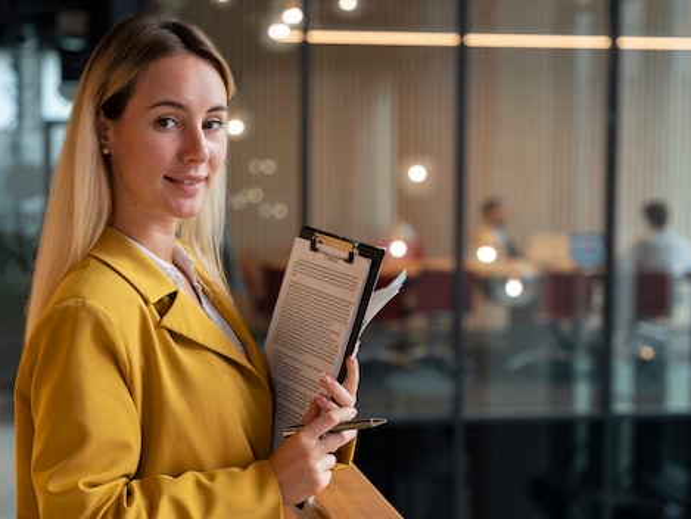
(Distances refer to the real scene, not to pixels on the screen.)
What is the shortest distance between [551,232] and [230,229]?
2.02 metres

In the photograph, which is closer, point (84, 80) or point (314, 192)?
point (84, 80)

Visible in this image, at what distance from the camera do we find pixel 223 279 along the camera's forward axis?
216cm

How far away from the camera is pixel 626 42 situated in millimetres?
7139

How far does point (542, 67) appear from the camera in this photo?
7089 millimetres

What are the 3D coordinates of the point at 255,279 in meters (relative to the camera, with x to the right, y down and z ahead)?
(-0.54, 0.12, 6.86)

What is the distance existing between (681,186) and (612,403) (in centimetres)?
145

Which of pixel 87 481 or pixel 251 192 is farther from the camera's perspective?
pixel 251 192

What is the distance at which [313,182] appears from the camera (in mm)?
6999

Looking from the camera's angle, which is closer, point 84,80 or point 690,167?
point 84,80

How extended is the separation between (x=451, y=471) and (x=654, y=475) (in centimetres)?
137

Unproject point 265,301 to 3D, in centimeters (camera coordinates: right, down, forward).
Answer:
(-46, 24, 660)

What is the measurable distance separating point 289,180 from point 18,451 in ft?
17.4

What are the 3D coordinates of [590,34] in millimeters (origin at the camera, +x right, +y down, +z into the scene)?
(1520, -1396, 7107)

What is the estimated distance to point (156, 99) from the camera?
1.72m

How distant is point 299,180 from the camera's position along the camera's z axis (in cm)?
698

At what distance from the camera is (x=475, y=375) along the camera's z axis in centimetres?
724

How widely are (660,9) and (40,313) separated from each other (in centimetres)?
617

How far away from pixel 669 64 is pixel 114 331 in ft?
20.4

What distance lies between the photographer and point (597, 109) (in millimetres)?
7166

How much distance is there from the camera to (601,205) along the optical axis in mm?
7236
